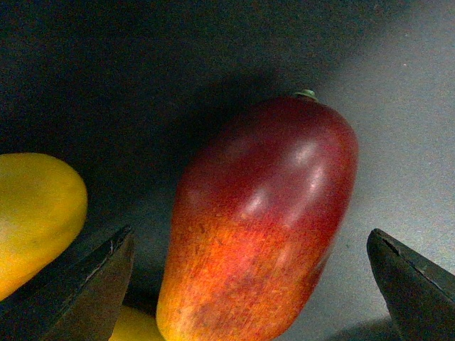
Depth aside, aligning with the mango located at (263, 214) needs a move of 0.1 inches right and 0.6 inches up.
